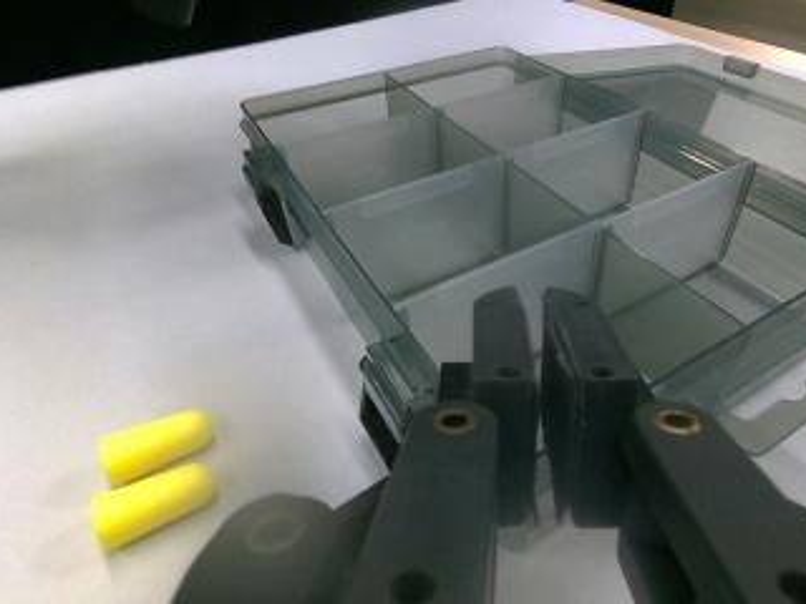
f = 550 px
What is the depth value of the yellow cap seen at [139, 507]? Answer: Around 12.2 cm.
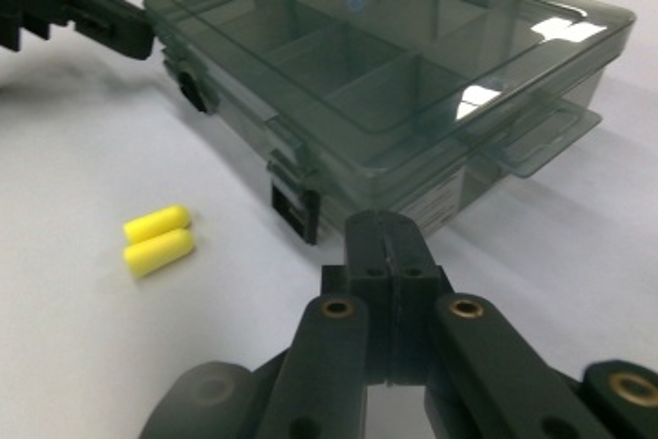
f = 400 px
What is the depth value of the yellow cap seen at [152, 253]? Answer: Around 14.8 cm.
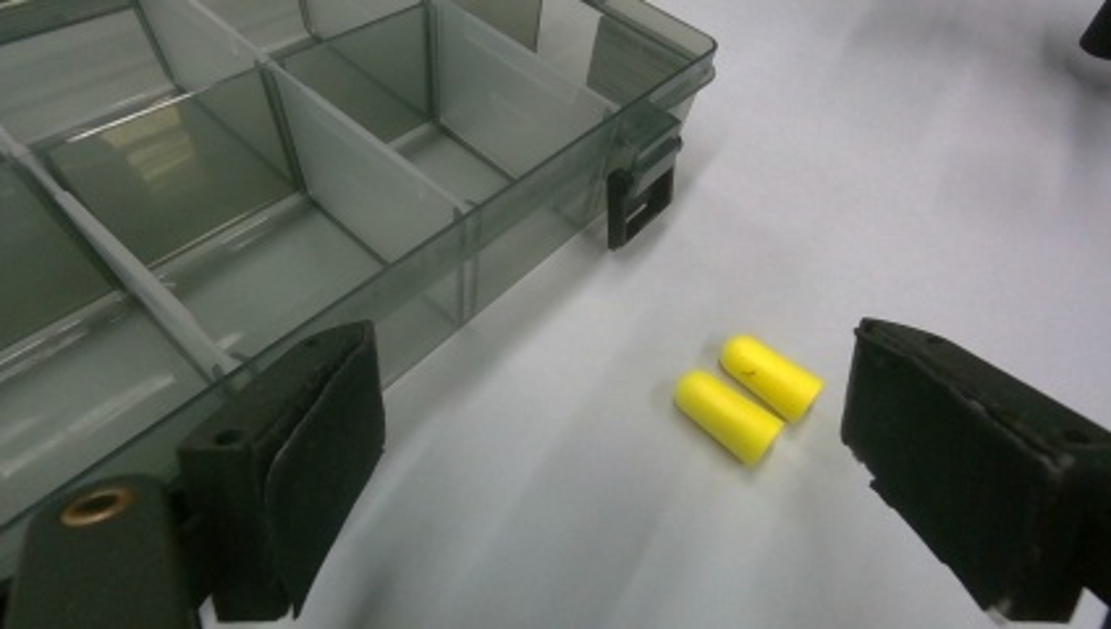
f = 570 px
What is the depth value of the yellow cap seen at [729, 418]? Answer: Around 12.8 cm.
